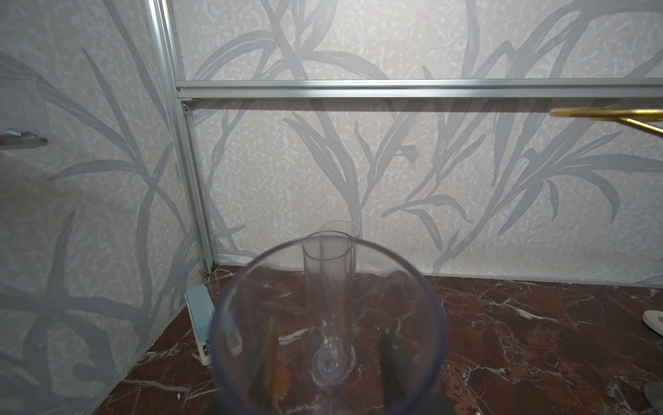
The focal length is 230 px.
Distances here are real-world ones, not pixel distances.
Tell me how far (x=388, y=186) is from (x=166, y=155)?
1.612ft

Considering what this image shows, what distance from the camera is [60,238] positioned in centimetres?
31.9

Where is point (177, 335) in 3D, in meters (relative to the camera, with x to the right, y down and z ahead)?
(-0.268, 0.211, 0.407)

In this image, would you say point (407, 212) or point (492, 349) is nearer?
point (492, 349)

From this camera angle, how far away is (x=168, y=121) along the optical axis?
0.495 metres

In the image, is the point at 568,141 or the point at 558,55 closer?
the point at 558,55

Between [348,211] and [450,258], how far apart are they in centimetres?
28.4

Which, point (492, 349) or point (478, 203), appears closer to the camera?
point (492, 349)

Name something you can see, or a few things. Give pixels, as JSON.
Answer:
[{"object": "upright wine glass", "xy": [330, 305]}]

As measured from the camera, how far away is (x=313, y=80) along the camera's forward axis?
0.462 metres

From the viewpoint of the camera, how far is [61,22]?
31.5 centimetres

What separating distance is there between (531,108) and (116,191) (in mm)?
790

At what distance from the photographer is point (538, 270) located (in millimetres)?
577

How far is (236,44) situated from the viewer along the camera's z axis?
471 millimetres

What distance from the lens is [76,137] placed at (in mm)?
335

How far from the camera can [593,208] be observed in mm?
521

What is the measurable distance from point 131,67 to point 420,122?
21.88 inches

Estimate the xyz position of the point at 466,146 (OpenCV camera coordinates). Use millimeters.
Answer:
(294, -122, 502)
